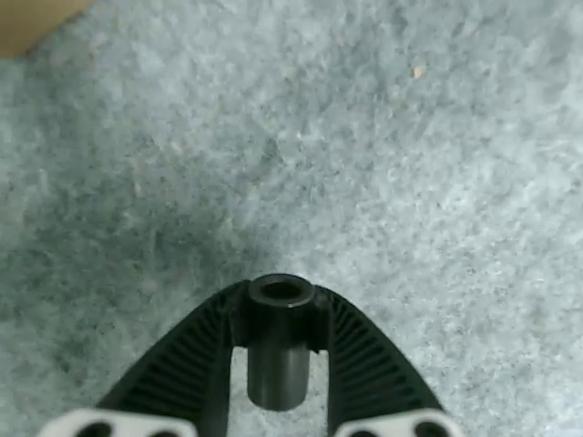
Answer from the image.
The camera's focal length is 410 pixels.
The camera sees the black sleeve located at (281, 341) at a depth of 4 inches.
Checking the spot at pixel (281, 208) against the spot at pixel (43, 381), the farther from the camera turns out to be the spot at pixel (43, 381).
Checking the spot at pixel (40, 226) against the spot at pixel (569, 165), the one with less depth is the spot at pixel (569, 165).
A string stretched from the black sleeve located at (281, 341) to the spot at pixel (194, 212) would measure 3 inches.
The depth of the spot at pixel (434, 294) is 6 inches.
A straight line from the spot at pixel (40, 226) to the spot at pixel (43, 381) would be 3 inches long.
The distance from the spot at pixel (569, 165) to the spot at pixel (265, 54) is 4 inches.
